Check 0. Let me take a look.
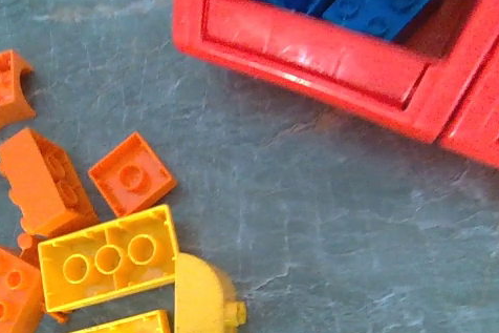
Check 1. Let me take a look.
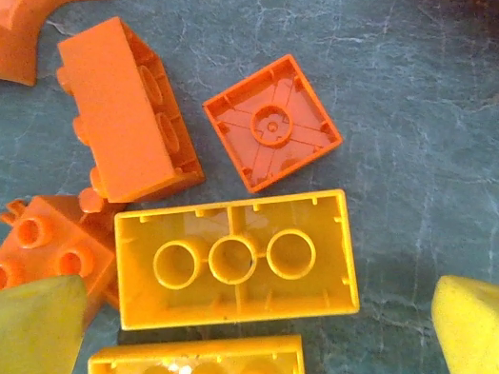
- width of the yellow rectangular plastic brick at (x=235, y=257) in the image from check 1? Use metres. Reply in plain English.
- About 0.032 meters.
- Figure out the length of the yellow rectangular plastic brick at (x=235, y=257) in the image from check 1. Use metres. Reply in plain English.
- About 0.063 meters, I think.
